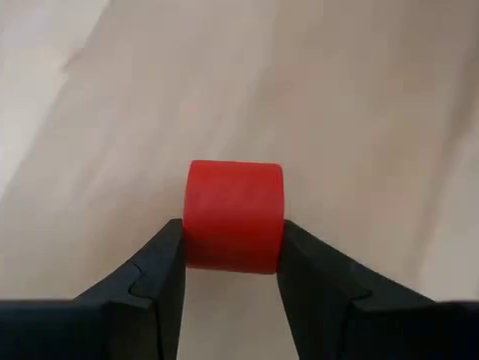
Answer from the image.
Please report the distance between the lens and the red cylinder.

Roughly 0.09 meters.

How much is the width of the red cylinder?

Roughly 0.03 meters.

